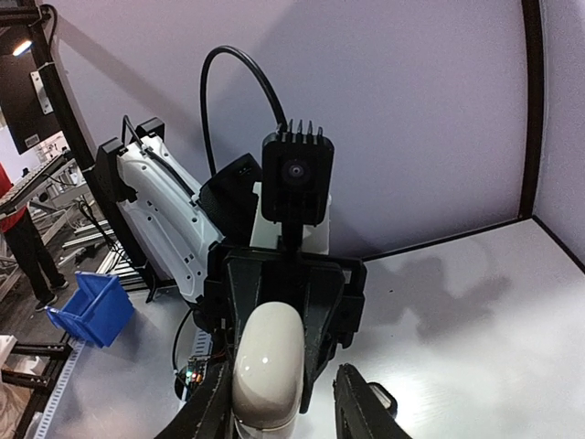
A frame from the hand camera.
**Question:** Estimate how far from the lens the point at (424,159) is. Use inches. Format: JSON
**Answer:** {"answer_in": 24.2}

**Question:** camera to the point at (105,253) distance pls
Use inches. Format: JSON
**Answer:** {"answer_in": 106.8}

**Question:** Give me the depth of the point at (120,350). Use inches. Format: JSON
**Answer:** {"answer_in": 24.4}

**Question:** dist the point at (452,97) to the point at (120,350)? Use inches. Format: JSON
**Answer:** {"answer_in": 36.0}

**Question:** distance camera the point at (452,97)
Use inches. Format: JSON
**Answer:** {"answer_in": 21.3}

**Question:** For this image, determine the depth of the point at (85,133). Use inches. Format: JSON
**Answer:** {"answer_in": 22.8}

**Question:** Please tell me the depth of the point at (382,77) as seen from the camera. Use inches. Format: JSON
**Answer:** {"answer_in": 20.8}

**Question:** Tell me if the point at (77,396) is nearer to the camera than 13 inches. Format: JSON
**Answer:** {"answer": false}

